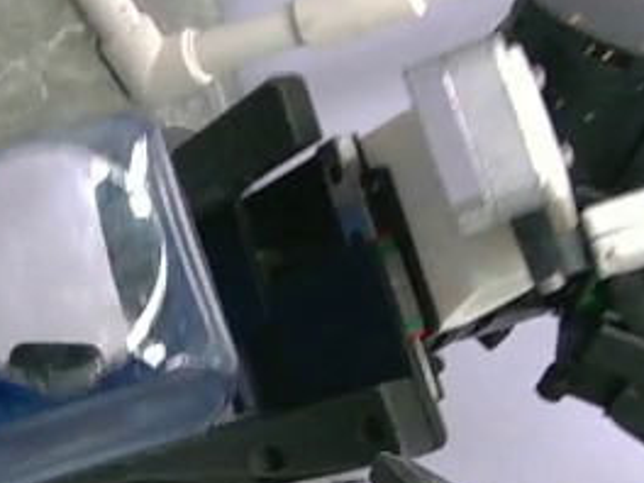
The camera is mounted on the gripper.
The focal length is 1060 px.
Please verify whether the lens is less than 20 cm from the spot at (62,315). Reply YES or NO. YES
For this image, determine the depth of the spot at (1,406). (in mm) Around 166 mm.
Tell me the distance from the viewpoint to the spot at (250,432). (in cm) Approximately 29.5 cm.
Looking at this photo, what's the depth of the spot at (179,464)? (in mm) It's 301 mm away.
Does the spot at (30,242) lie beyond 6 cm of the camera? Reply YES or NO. YES
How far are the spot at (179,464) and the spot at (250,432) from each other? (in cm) Around 2.4 cm.
